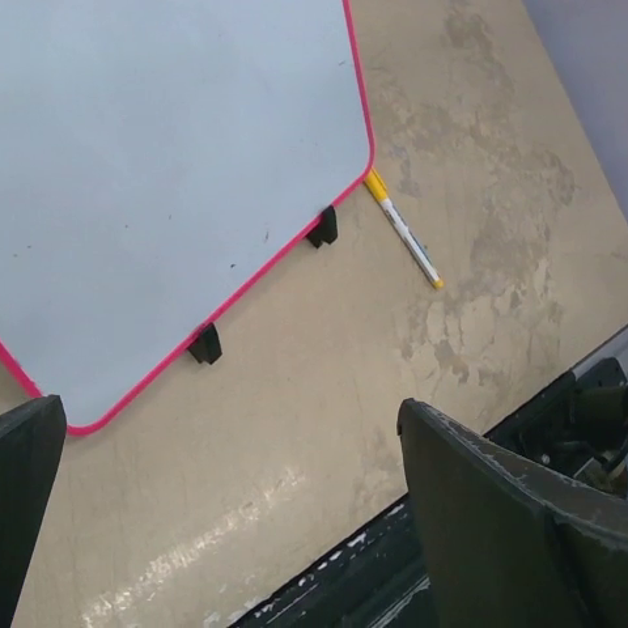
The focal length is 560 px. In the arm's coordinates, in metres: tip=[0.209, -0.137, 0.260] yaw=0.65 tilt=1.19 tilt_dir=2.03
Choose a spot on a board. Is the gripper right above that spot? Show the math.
Board: pixel (97, 149)
Spot straight below the gripper: (75, 459)
Gap right in the picture ≈ -0.021 m, after correcting for the viewing angle (in raw pixels, the point is right of the landing spot)
Gap up in the picture ≈ 0.158 m
Picture right, in the arm's axes = (cos(yaw), sin(yaw)) = (cos(0.65), sin(0.65)) = (0.796, 0.605)
Picture up, in the arm's axes = (-sin(yaw), cos(yaw)) = (-0.605, 0.796)
Move = gap right × picture right + gap up × picture up = -0.021 × (0.796, 0.605) + 0.158 × (-0.605, 0.796) = (-0.112, 0.113) m
Goal = tip + move = (0.209, -0.137) + (-0.112, 0.113) = (0.097, -0.024) m
Length of the move = √((-0.112)² + 0.113²) = 0.159 m
Lined up (within 0.02 m)? 0.159 ≥ 0.02, so no
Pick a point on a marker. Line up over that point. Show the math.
Marker: pixel (374, 183)
Spot straight below the gripper: (75, 459)
Gap right in the picture ≈ 0.245 m
Gap up in the picture ≈ 0.257 m
Picture right, in the arm's axes = (cos(yaw), sin(yaw)) = (cos(0.65), sin(0.65)) = (0.796, 0.605)
Picture up, in the arm's axes = (-sin(yaw), cos(yaw)) = (-0.605, 0.796)
Move = gap right × picture right + gap up × picture up = 0.245 × (0.796, 0.605) + 0.257 × (-0.605, 0.796) = (0.040, 0.353) m
Goal = tip + move = (0.209, -0.137) + (0.040, 0.353) = (0.249, 0.216) m
Length of the move = √(0.040² + 0.353²) = 0.355 m
Lined up before moving (within 0.02 m)? 0.355 ≥ 0.02, so no
